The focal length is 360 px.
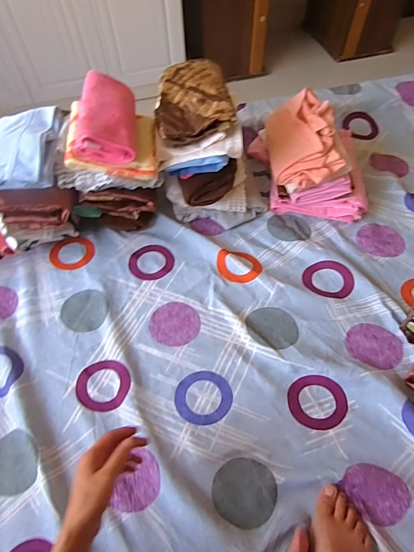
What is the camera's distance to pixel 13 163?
2.005 feet

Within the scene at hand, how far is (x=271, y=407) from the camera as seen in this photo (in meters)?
0.577

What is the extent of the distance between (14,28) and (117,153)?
1164 millimetres

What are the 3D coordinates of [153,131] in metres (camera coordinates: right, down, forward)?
(-0.103, -0.278, 0.685)

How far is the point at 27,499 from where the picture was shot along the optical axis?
517 millimetres

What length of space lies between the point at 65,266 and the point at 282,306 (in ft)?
1.470

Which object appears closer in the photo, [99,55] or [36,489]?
[36,489]

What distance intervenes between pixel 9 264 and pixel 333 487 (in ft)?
2.361

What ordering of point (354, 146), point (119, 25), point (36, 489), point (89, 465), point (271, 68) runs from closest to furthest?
point (89, 465) → point (36, 489) → point (354, 146) → point (119, 25) → point (271, 68)

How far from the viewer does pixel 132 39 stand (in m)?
1.455

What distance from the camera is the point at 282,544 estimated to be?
1.565 feet

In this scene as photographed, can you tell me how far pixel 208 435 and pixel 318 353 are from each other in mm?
230

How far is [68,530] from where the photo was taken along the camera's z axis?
0.374 m

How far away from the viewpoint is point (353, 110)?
950mm

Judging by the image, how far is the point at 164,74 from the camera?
698 millimetres

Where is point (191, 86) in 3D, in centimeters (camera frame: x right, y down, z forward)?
(-2.8, -35.3, 66.4)

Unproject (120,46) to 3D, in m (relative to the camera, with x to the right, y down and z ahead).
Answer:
(-0.359, -0.946, 1.465)

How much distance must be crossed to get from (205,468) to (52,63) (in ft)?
5.228

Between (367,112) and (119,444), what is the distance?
0.980 meters

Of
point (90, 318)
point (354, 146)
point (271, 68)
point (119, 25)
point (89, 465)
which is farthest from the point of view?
point (271, 68)

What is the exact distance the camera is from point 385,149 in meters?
0.896

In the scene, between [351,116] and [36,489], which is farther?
[351,116]
